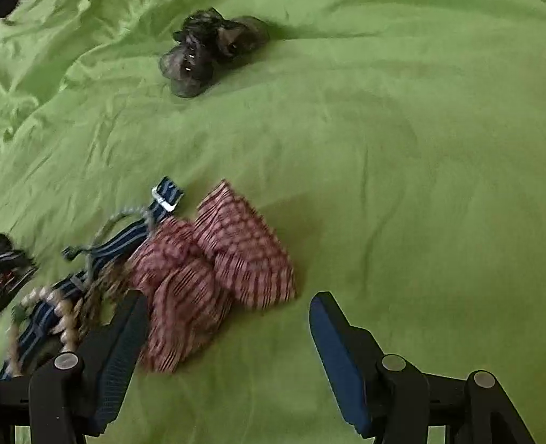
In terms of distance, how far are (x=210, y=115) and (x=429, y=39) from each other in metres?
0.193

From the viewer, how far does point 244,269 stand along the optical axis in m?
0.141

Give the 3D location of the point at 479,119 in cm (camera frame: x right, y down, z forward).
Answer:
(13.2, -6.1, 17.0)

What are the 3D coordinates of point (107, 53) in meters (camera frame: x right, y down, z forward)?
(-0.201, -0.212, 0.332)

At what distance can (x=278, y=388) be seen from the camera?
129mm

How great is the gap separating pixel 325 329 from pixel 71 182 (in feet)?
0.846

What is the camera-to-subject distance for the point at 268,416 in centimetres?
12.2

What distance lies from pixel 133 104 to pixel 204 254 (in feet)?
0.759

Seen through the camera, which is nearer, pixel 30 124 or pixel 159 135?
pixel 159 135

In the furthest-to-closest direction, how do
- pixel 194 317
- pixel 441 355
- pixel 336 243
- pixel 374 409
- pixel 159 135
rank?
pixel 159 135
pixel 336 243
pixel 194 317
pixel 441 355
pixel 374 409

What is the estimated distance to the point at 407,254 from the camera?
0.145 metres

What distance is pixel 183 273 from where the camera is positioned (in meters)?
0.142

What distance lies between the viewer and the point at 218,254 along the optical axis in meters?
0.146

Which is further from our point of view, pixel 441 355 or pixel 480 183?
pixel 480 183

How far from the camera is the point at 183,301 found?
0.453 ft

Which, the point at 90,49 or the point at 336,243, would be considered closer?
the point at 336,243

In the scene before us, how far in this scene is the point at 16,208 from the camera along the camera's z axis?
10.25 inches

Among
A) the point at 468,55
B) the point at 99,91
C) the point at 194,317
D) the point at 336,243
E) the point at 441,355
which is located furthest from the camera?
the point at 99,91

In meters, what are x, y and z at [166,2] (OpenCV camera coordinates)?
(-0.117, -0.259, 0.311)

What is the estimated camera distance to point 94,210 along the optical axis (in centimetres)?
22.4

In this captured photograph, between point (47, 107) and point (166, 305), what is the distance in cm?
36.5

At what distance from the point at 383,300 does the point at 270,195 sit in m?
0.088

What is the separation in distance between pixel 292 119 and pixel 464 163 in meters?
0.118
